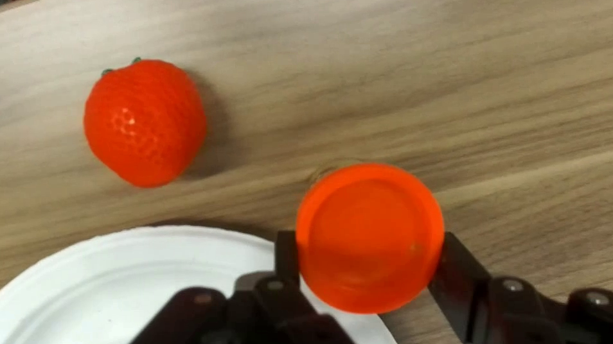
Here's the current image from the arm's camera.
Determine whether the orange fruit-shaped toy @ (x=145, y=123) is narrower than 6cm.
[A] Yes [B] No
[A]
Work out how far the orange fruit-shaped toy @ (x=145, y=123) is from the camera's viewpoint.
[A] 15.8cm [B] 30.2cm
[A]
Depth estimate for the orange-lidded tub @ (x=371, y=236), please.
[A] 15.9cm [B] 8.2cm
[A]
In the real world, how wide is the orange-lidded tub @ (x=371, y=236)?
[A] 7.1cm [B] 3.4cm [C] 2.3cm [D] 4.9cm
[D]
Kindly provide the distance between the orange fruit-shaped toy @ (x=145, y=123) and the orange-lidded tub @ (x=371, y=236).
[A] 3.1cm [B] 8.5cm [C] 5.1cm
[B]
